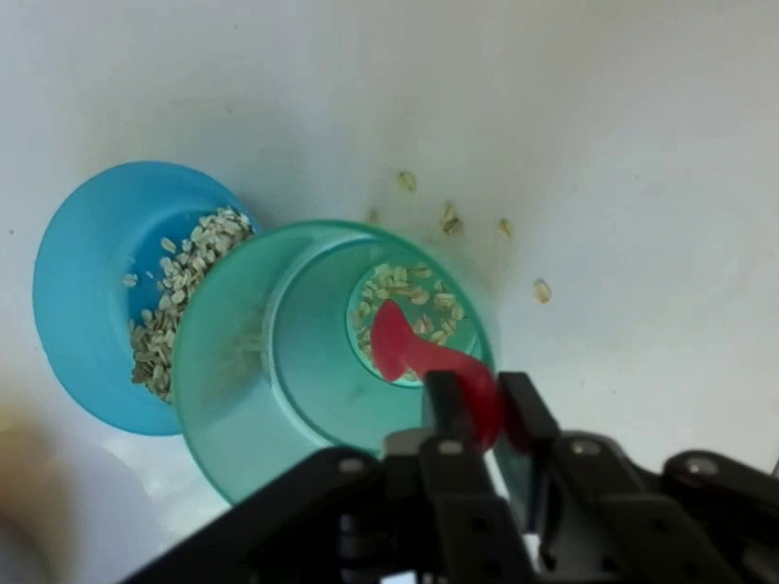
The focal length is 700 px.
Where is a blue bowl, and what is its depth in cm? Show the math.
Position in the image: (140, 203)
Edge pixels: (87, 410), (165, 162)
Size in pixels = √((165 − 87)² + (410 − 162)²) = 260 px
Actual size ≈ 11.7 cm
Depth = focal length × actual size ÷ size in pixels = 700 × 11.7 ÷ 260 = 31.5 cm
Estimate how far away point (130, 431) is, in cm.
31.5
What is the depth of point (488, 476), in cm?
11.9
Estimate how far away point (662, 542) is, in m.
0.095
